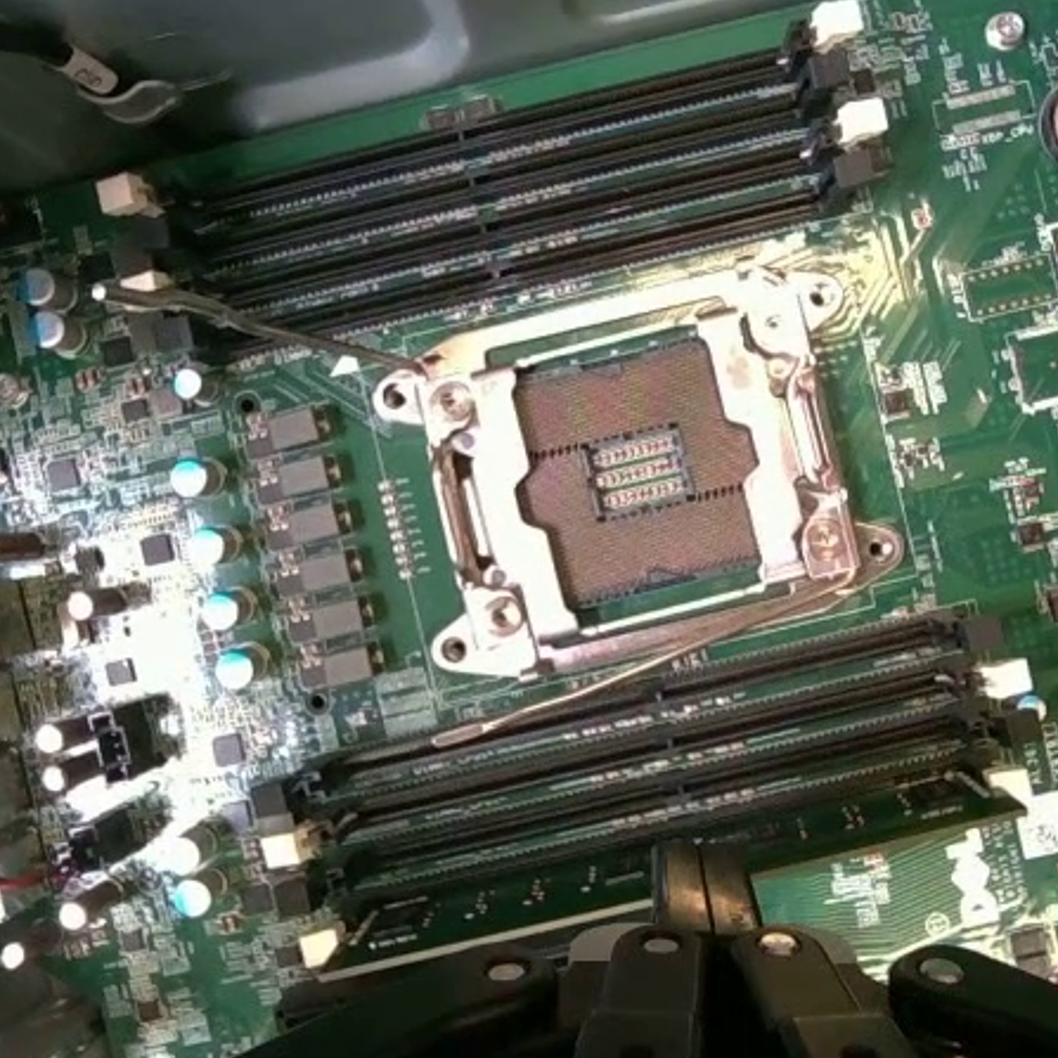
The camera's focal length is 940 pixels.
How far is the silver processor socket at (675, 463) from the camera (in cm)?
20.1
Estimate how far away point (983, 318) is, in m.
0.20
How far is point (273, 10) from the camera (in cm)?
17.3
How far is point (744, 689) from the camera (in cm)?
20.1
